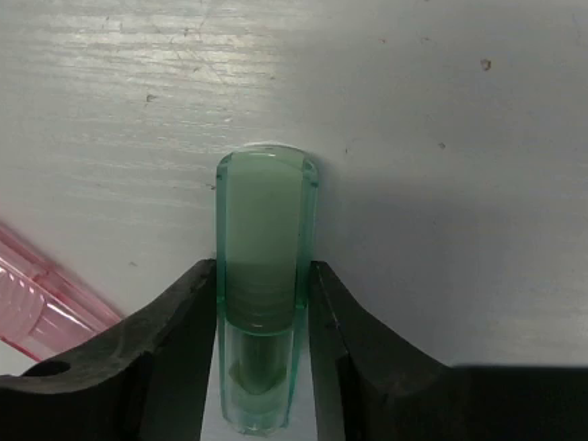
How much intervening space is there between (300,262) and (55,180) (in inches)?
2.85

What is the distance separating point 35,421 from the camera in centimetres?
4.9

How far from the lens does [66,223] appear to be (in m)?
0.149

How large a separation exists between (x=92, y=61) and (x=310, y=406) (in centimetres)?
11.7

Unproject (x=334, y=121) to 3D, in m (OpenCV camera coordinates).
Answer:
(0.010, -0.026, 0.138)

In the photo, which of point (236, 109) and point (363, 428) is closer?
point (363, 428)

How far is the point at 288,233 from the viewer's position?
0.136 metres

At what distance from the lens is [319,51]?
0.133 m

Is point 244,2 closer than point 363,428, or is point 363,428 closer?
point 363,428

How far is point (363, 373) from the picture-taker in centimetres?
7.3

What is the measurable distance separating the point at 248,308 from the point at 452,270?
57mm

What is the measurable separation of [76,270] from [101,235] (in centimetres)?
1.4

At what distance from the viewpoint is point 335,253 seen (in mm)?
147

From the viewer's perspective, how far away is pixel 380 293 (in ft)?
0.491

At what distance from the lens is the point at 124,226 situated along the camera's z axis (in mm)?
148

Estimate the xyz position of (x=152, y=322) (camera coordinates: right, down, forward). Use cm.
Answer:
(-2.6, 1.9, 9.8)

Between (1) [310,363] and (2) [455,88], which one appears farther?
(1) [310,363]

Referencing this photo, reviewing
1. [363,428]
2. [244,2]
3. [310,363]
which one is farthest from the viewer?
[310,363]

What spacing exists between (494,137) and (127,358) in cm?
10.4

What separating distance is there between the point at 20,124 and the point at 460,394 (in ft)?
0.461

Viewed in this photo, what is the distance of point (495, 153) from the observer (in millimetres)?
138

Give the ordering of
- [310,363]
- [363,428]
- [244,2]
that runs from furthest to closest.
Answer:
[310,363]
[244,2]
[363,428]

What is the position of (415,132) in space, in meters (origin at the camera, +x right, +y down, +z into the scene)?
(0.031, -0.023, 0.137)
